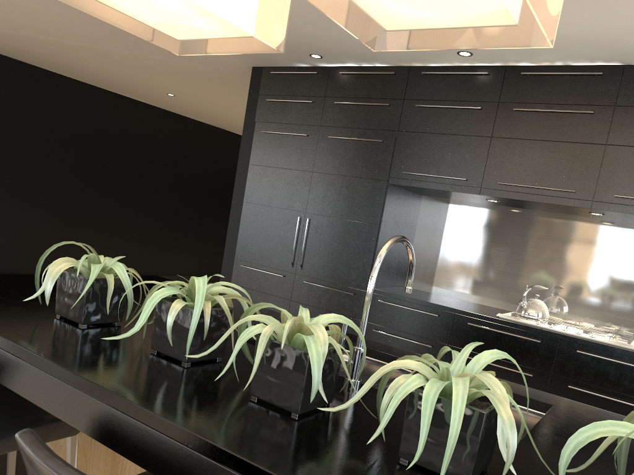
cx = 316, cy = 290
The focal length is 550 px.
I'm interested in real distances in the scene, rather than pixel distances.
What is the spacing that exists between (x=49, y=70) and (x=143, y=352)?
22.3 ft

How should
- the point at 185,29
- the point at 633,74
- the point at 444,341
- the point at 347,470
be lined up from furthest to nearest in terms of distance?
the point at 444,341 → the point at 633,74 → the point at 185,29 → the point at 347,470

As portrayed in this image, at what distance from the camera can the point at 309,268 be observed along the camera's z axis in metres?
4.60

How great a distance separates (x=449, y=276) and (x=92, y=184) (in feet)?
17.8

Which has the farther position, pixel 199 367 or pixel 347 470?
pixel 199 367

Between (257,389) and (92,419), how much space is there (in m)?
0.36

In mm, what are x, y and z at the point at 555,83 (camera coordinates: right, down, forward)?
(1540, -1335, 3537)

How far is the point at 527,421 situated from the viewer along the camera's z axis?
1.68m

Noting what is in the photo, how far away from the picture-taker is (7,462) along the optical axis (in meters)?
2.00

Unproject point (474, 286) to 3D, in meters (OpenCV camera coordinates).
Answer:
(1.31, -0.03, 4.53)

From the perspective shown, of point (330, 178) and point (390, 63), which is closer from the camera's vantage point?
point (390, 63)

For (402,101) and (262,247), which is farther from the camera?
(262,247)

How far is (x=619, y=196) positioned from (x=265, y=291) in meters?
2.82

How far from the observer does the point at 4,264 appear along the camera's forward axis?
6.91m

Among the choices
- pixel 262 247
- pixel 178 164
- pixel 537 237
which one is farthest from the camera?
pixel 178 164

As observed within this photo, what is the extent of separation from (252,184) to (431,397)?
13.8 ft

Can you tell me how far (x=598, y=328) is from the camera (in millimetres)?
3906

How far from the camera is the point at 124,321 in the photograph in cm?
174

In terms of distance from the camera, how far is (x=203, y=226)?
31.5 ft

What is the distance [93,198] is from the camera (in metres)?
7.74

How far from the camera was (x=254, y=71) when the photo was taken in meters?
4.92

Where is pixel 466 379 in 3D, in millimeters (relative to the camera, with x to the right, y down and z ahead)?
(267, 160, 977)

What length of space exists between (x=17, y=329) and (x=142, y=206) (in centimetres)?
739
